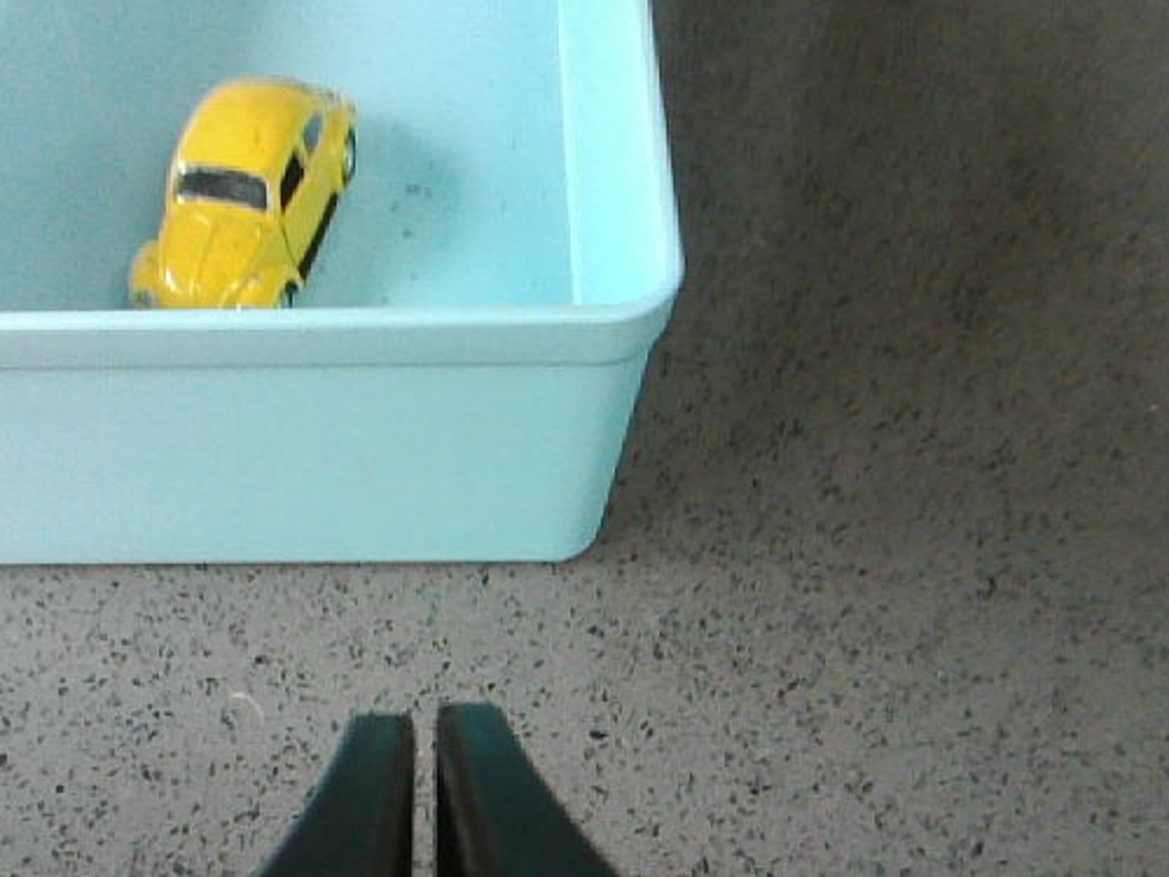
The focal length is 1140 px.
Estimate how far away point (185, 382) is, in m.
0.231
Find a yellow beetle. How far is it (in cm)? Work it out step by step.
Position in the image: (267, 150)
Edge pixels: (169, 173), (324, 232)
Apparent size = sqrt((324 - 169)^2 + (232 - 173)^2) = 166 px
Physical size: about 4.9 cm
Depth = focal length * physical size / apparent size = 1140 * 4.9 / 166 = 33.7 cm
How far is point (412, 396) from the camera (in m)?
0.234
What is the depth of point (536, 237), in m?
0.369
